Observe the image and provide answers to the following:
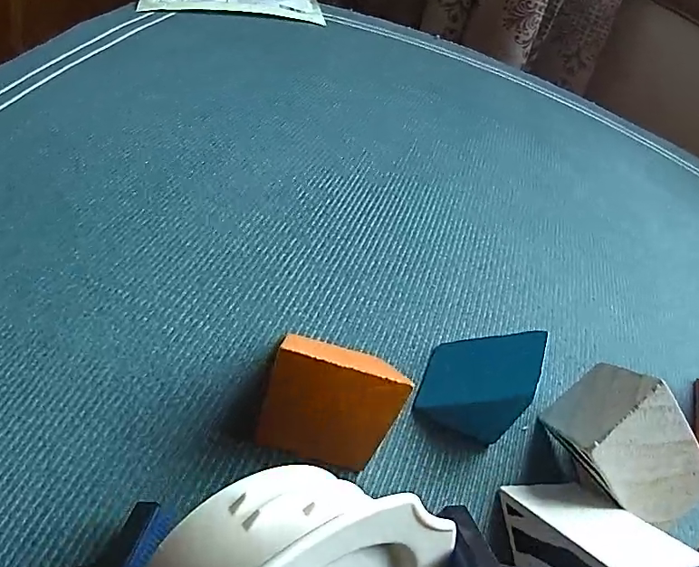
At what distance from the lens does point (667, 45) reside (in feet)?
1.85

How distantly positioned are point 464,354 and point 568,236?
0.12 m

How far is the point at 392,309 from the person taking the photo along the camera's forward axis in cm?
18.9

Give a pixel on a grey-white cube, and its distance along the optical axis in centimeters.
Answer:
(628, 444), 13.0 centimeters

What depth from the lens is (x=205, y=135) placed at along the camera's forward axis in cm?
24.6

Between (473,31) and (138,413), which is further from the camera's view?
(473,31)

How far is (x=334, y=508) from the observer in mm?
79

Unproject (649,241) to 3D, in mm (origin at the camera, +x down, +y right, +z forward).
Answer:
(-29, 170, 283)

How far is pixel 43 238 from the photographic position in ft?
0.57

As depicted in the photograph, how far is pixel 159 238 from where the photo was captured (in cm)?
18.8

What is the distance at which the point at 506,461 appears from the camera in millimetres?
154

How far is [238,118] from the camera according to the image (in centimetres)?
26.2

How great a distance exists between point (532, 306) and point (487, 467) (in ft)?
0.27

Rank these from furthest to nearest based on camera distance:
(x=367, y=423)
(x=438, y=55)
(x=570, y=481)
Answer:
(x=438, y=55) → (x=570, y=481) → (x=367, y=423)

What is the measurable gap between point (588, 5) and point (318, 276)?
616 millimetres

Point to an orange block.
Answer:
(330, 412)

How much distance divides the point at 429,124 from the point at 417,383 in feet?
0.61

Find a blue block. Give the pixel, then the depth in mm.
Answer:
(479, 385), 153 mm

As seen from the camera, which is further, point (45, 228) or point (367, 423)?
point (45, 228)

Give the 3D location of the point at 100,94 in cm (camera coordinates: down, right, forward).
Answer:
(-10.3, -12.6, 25.9)
